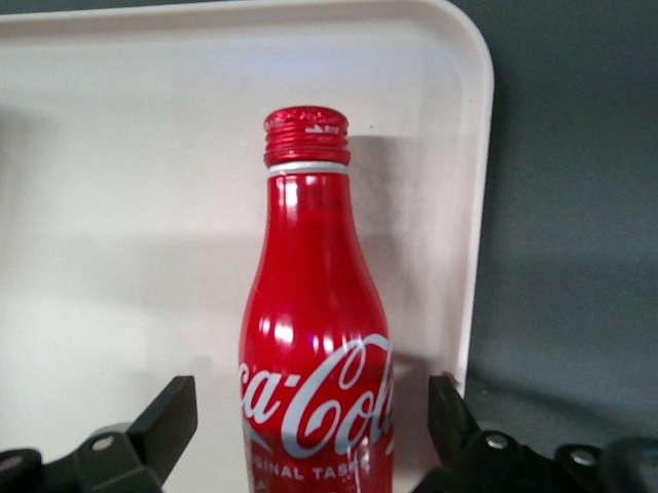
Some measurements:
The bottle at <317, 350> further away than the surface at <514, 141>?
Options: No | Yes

No

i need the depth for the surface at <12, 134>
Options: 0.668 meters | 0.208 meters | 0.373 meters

0.208 meters

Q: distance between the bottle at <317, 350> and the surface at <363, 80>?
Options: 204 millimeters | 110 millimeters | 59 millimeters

110 millimeters

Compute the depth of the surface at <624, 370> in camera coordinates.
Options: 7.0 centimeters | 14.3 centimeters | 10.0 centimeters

14.3 centimeters

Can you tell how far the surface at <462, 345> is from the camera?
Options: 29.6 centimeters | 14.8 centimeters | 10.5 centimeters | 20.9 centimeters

14.8 centimeters

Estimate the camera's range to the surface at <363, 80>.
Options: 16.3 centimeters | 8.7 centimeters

16.3 centimeters

